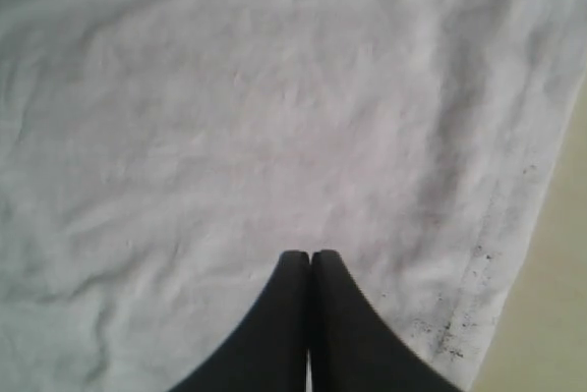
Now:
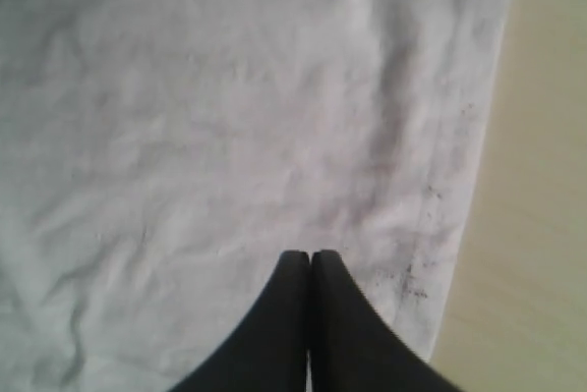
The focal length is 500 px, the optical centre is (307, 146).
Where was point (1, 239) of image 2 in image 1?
[31, 237]
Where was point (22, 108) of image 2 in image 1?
[58, 106]
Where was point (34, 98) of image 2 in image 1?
[70, 97]
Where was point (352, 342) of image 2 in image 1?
on the gripper
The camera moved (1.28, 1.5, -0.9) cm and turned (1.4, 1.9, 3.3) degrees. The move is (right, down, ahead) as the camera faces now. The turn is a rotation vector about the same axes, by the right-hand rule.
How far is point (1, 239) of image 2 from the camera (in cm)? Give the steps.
Match in image 1: (31, 237)
Lens distortion: small
Without the rotation = (31, 237) rotated by (-1.4, -1.9, -3.3) degrees = (14, 268)
Parallax in y = 268 - 239 = 29 px
Pixels from centre = 268 - 146 = 122 px
Depth = (focal length * move down - pixels from centre * move ahead) / parallax = (500 * 1.5 - 122 * (-0.9)) / 29 = (750 - (-109.8)) / 29 = 859.8 / 29 = 29.6 cm
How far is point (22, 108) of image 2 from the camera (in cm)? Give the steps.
Match in image 1: (58, 106)
Lens distortion: small
Without the rotation = (58, 106) rotated by (-1.4, -1.9, -3.3) degrees = (36, 133)
Parallax in y = 133 - 108 = 25 px
Pixels from centre = 133 - 146 = -13 px
Depth = (focal length * move down - pixels from centre * move ahead) / parallax = (500 * 1.5 - (-13) * (-0.9)) / 25 = (750 - 11.7) / 25 = 738.3 / 25 = 29.5 cm
